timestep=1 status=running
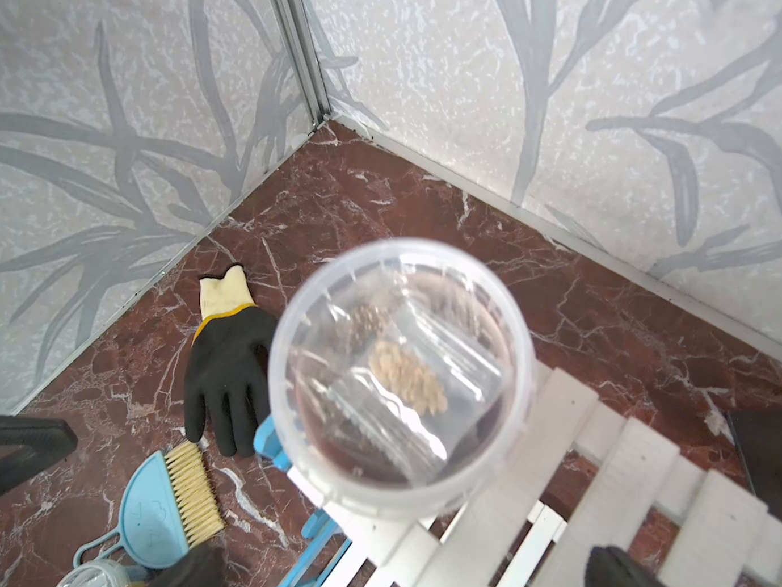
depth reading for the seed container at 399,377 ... 9.8 cm.
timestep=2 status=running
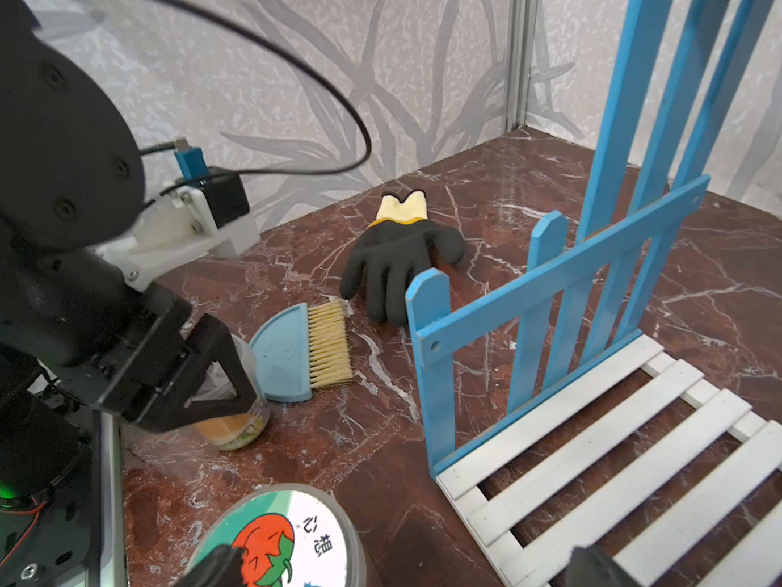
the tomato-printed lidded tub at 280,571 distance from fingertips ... 10.8 cm.
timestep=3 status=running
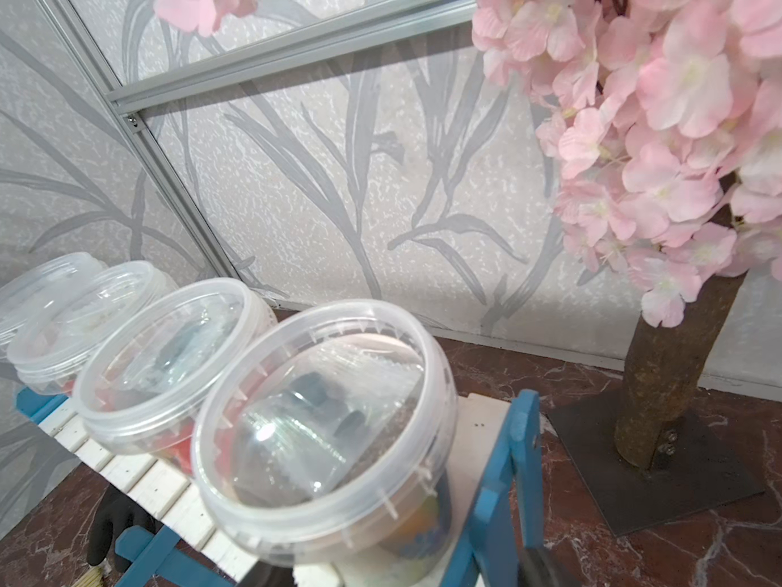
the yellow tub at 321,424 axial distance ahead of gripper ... 2.0 cm.
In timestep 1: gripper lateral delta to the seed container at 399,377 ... 0.2 cm left.
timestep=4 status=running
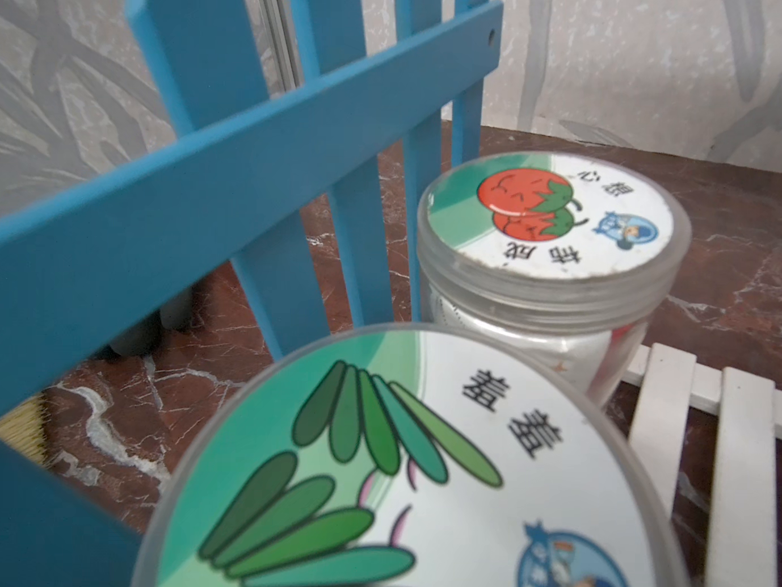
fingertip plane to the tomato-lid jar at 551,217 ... 6.2 cm.
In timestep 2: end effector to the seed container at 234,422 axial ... 16.6 cm.
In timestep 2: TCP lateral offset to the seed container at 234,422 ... 12.8 cm left.
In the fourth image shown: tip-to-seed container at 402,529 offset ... 0.1 cm left, 3.6 cm up, 2.1 cm back.
